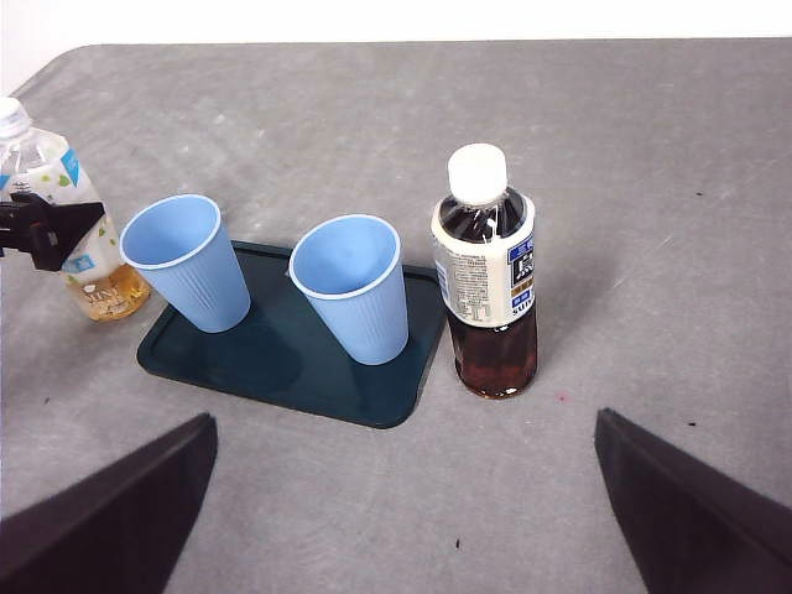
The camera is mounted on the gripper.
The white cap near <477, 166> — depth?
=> Roughly 29.2 centimeters
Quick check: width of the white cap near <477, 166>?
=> Roughly 3.1 centimeters
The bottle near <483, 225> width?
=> Roughly 5.7 centimeters
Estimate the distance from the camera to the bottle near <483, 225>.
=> Roughly 30.6 centimeters
